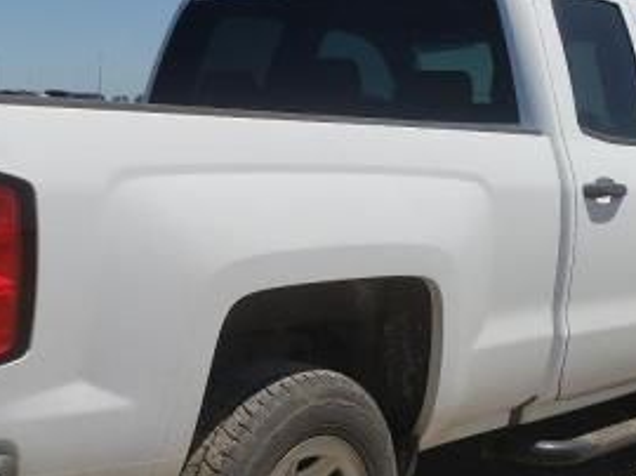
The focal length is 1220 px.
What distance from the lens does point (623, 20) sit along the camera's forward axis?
15.5 feet

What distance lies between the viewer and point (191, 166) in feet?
8.99

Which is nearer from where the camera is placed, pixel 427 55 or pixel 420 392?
pixel 420 392

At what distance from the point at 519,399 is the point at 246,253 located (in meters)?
1.46

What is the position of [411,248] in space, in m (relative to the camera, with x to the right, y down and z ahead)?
(0.25, 0.03, 3.33)

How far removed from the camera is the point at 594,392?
443 centimetres

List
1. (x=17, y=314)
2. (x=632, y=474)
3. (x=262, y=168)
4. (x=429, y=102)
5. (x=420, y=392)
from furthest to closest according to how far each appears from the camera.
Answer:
(x=632, y=474) > (x=429, y=102) > (x=420, y=392) > (x=262, y=168) > (x=17, y=314)

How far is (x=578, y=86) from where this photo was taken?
14.2ft

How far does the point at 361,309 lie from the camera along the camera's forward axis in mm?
3500

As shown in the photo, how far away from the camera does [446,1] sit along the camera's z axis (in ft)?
14.2

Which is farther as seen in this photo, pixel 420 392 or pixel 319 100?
pixel 319 100

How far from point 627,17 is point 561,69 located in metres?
0.72

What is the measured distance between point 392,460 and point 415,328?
410mm

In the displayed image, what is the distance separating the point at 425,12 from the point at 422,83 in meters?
0.25

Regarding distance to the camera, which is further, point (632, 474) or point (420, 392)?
point (632, 474)

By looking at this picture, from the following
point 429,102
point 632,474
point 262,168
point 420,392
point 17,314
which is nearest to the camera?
point 17,314

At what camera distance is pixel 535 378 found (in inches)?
156

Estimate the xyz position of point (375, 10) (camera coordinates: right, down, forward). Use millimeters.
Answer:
(202, -815, 4506)

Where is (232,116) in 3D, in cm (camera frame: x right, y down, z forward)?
(-20, -28, 288)

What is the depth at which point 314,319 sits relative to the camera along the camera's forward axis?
3.37 meters

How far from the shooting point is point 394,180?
10.8 ft

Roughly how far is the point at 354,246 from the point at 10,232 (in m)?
1.03

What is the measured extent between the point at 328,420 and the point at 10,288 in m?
1.06
